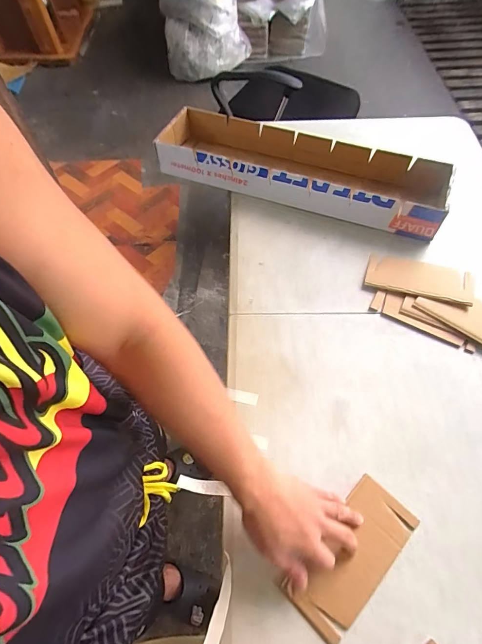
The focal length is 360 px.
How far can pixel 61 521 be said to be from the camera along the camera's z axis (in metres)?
0.259

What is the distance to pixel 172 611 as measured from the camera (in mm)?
992

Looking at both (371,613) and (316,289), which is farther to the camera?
(316,289)

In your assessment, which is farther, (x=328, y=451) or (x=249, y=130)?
(x=249, y=130)

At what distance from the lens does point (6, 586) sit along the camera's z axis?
0.697 feet

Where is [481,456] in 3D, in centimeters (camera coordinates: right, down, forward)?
(34.4, 19.2, 51.4)

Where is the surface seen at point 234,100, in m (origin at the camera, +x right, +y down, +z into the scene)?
(-0.026, -0.882, 1.465)

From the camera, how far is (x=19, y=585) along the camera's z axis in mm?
221

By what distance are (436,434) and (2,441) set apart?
0.546 meters

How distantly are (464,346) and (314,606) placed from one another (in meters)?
0.453

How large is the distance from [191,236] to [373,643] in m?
1.724

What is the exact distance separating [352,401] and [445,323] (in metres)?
0.222

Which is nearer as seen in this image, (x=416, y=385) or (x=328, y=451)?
(x=328, y=451)

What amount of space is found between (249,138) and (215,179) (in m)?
0.160

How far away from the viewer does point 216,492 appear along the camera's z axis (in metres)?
0.500

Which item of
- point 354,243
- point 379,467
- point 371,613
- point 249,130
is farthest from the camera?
point 249,130

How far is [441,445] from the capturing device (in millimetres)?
525

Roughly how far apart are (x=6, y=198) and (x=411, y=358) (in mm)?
588

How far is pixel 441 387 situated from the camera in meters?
0.571

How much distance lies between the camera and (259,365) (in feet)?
1.986

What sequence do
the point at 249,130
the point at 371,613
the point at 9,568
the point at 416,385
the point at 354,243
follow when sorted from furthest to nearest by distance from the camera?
the point at 249,130, the point at 354,243, the point at 416,385, the point at 371,613, the point at 9,568

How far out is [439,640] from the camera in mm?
403

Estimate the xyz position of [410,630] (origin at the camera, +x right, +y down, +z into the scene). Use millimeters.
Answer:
(196, 355, 411)
